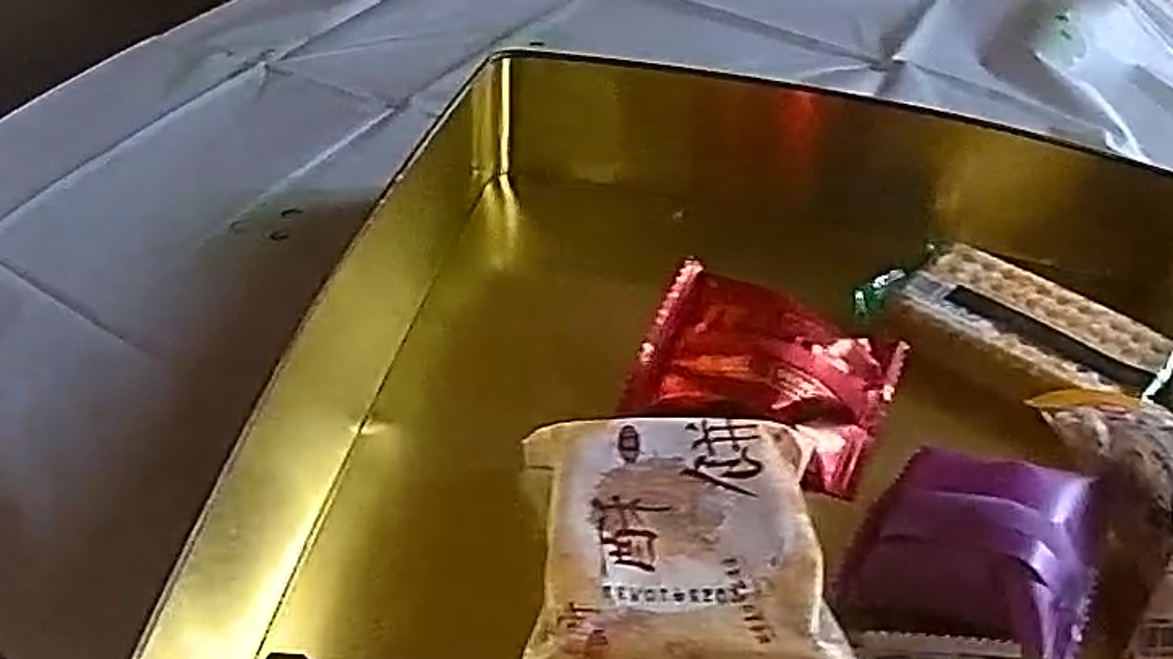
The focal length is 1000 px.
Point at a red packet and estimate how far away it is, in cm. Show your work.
Location: (762, 374)
Edges: (648, 329), (879, 424)
Apparent size = sqrt((879 - 648)^2 + (424 - 329)^2) = 250 px
Physical size ≈ 7.0 cm
Distance = focal length * physical size / apparent size = 1000 * 7.0 / 250 = 28.0 cm
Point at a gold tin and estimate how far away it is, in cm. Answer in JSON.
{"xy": [350, 405], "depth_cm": 26.0}
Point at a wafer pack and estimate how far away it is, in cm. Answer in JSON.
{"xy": [1029, 316], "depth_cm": 28.6}
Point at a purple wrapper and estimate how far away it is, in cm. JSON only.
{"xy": [972, 549], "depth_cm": 21.0}
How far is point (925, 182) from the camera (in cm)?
33.4
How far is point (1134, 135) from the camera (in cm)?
42.2
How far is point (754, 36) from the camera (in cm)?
46.0
